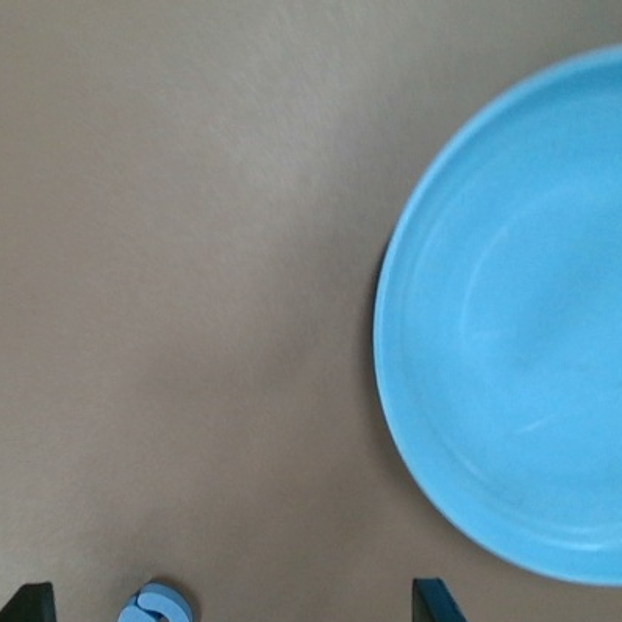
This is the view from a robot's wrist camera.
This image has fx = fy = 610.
Determine the lateral and vertical displacement of the end effector required to align it with the blue plate at <599, 322> in the tool frame. Use millimetres.
=> right by 144, up by 70
Need depth of the blue plate at <599, 322> from the camera. Use millimetres. Number only.
=> 244
